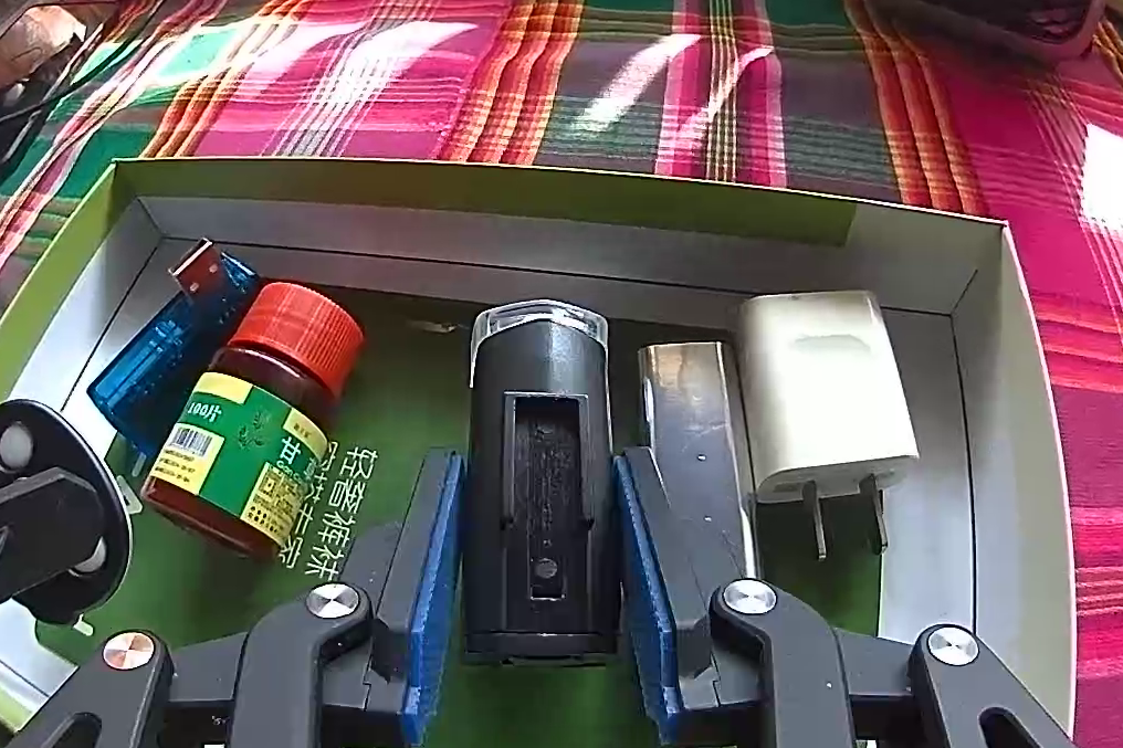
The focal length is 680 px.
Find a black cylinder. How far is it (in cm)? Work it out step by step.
Position in the image: (537, 527)
Endpoints: (468, 482), (609, 482)
Apparent size = 609 − 468 = 141 px
Real size ≈ 2.4 cm
Depth = focal length × real size ÷ apparent size = 680 × 2.4 ÷ 141 = 11.6 cm
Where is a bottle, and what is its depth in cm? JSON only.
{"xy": [243, 453], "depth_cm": 12.0}
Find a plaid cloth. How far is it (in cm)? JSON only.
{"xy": [568, 19], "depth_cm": 25.5}
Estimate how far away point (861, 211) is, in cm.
13.4
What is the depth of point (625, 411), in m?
0.148
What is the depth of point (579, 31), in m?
0.249
